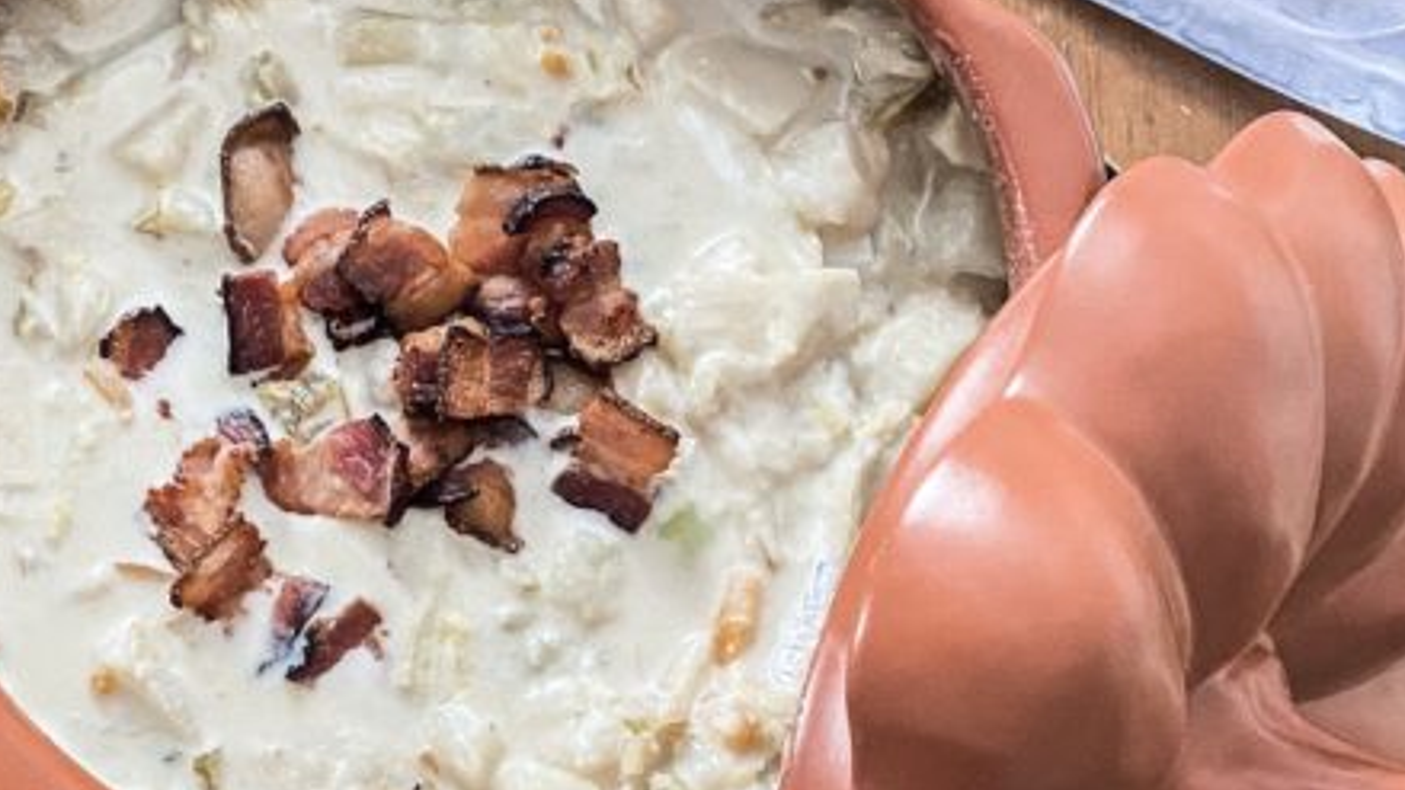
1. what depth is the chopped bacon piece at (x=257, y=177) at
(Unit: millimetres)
around 771 millimetres
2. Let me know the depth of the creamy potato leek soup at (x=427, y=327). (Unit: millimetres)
around 771 millimetres
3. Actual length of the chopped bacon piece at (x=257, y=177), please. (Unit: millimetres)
around 28 millimetres
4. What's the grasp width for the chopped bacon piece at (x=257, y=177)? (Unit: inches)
around 0.5 inches
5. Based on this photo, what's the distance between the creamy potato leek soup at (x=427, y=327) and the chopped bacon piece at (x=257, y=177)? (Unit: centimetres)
around 4.0 centimetres
